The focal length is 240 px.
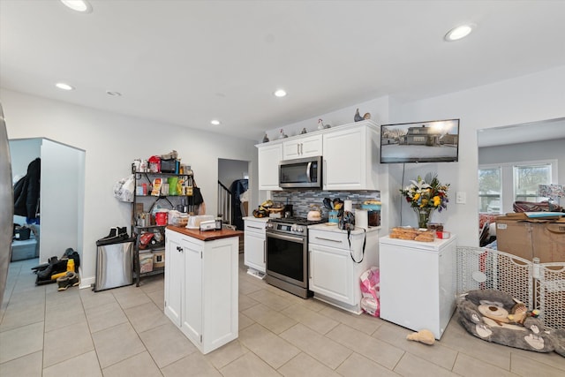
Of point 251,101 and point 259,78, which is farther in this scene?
point 251,101

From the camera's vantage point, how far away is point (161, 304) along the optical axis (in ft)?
9.32

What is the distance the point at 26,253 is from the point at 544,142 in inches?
381

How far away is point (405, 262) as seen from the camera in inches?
90.8

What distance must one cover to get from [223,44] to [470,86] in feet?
8.98

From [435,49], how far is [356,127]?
1.03 metres

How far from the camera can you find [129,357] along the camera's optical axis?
6.35 ft

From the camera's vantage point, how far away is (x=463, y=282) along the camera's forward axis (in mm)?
2719

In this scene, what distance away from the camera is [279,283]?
3.29 meters

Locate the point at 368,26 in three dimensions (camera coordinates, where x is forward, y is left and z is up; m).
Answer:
(1.74, -0.62, 1.16)

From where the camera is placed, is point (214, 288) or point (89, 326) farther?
point (89, 326)

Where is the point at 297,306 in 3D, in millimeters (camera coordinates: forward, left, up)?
(2785, -167, -1358)

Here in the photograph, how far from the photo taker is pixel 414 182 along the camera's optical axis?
2.64m

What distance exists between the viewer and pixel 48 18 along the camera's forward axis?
1677 millimetres

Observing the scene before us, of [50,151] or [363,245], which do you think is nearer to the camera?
[363,245]

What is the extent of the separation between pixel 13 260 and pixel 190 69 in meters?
5.15

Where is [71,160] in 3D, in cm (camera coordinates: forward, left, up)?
(412, 359, 48)

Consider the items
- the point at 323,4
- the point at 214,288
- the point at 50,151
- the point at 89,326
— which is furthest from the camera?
the point at 50,151

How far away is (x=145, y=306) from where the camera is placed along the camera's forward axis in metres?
2.78

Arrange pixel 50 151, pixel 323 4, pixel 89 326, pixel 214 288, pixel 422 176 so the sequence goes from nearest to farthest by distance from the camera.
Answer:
1. pixel 323 4
2. pixel 214 288
3. pixel 89 326
4. pixel 422 176
5. pixel 50 151

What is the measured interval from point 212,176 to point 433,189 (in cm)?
371

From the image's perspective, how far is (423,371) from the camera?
1770mm

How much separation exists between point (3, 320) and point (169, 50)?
3169 mm
